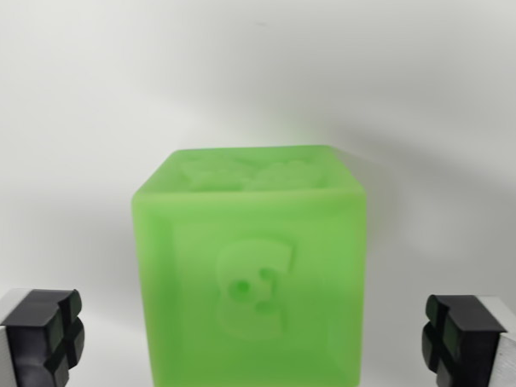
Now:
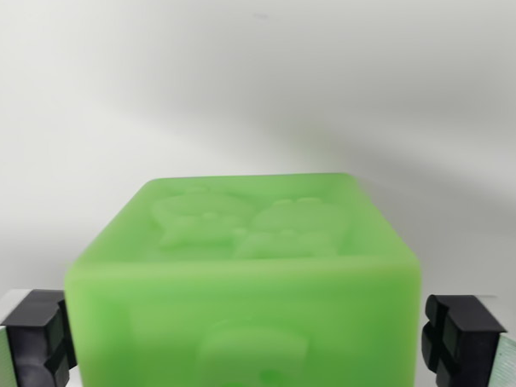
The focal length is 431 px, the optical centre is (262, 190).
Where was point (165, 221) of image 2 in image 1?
[193, 172]
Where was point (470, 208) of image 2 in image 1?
[422, 171]
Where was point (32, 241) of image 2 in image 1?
[87, 197]
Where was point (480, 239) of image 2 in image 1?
[431, 196]
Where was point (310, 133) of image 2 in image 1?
[299, 113]
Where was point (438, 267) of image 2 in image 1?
[399, 218]
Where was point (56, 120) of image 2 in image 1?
[108, 103]
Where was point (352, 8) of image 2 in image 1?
[330, 18]
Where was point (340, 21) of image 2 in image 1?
[321, 29]
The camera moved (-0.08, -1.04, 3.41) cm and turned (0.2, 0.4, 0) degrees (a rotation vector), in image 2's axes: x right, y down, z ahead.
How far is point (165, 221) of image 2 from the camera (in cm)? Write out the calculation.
In image 1: (193, 172)
Lens distortion: small
With the camera's turn undone = (193, 172) rotated by (-0.2, -0.4, 0) degrees = (190, 173)
Disparity in y = 173 - 221 = -48 px
Pixels from centre = 173 - 190 = -17 px
Depth = (focal length * move down - pixels from centre * move ahead) / disparity = (431 * (-1.04) - (-17) * 3.41) / (-48) = (-448.24 - (-57.97)) / (-48) = -390.27 / (-48) = 8.1 cm
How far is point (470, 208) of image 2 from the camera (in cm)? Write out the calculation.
In image 1: (422, 171)
Lens distortion: small
With the camera's turn undone = (422, 171) rotated by (-0.2, -0.4, 0) degrees = (419, 173)
Disparity in x = 419 - 470 = -51 px
Pixels from centre = 419 - 262 = 157 px
Depth = (focal length * move right - pixels from centre * move ahead) / disparity = (431 * (-0.08) - 157 * 3.41) / (-51) = (-34.48 - 535.37) / (-51) = -569.85 / (-51) = 11.2 cm
